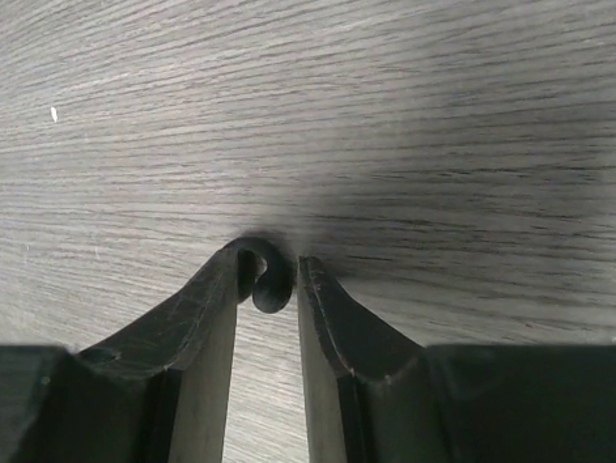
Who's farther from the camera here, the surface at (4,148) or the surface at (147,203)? the surface at (4,148)
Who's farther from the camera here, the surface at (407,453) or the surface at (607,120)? the surface at (607,120)
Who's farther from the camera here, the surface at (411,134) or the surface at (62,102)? the surface at (62,102)
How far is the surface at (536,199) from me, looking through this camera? 109 millimetres
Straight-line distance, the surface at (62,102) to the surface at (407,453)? 194 millimetres
